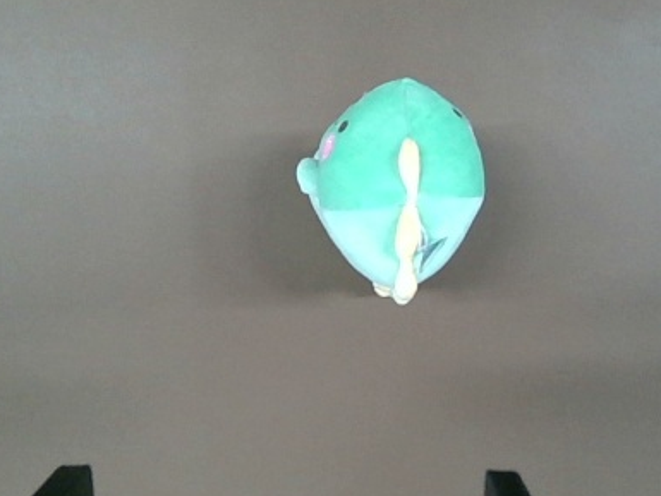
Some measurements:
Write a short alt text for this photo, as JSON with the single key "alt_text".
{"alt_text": "A teal and pale blue plush toy with a cream ridge lying on a plain grey-brown surface, with two dark gripper tips at the bottom edge."}
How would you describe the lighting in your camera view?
The lighting is fairly soft and dim, with faint shadows on the surface.
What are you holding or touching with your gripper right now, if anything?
Nothing
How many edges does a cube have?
A cube has 12 edges.
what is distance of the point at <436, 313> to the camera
56.2 centimeters
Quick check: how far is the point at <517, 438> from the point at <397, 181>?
31.2 centimeters
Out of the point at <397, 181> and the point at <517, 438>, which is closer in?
The point at <397, 181>
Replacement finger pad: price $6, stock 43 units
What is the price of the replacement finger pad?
The replacement finger pad costs $6.
